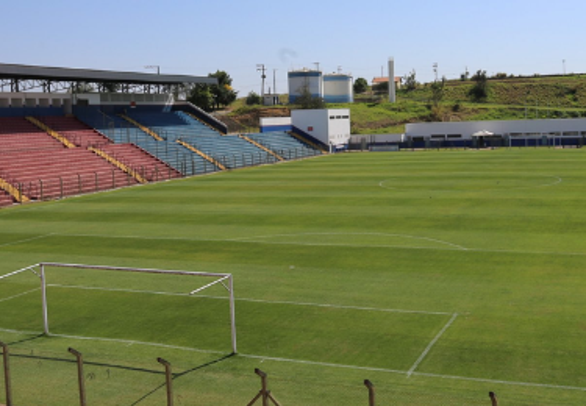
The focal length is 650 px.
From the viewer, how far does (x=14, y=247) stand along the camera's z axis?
28.7 metres

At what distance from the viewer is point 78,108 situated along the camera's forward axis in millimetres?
65290

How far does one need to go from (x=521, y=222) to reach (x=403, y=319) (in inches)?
540

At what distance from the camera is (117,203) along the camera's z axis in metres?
40.0

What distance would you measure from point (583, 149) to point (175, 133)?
4289 centimetres

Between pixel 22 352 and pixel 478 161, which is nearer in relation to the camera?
pixel 22 352

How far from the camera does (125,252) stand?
85.9ft

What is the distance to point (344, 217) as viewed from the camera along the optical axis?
31.2 meters

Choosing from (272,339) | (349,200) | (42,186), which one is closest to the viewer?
(272,339)

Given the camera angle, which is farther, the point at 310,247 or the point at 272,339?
the point at 310,247

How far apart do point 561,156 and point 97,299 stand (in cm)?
4951

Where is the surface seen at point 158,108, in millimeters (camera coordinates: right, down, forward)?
(-14345, -10471, 73702)

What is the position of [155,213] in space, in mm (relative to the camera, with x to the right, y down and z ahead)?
(-6915, 421, 35535)

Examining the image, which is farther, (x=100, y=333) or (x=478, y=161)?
(x=478, y=161)

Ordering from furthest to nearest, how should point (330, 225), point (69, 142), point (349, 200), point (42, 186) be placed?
point (69, 142) > point (42, 186) > point (349, 200) > point (330, 225)

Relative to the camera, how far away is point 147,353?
15420 millimetres

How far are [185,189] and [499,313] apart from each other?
32195 mm

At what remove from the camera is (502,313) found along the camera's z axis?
16.1 meters

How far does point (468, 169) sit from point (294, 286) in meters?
35.0

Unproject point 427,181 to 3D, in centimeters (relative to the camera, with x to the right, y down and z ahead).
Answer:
(931, -143, 4434)

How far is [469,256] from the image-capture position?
22.1m

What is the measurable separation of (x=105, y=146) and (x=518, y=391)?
5060 cm

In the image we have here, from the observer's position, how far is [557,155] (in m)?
60.4
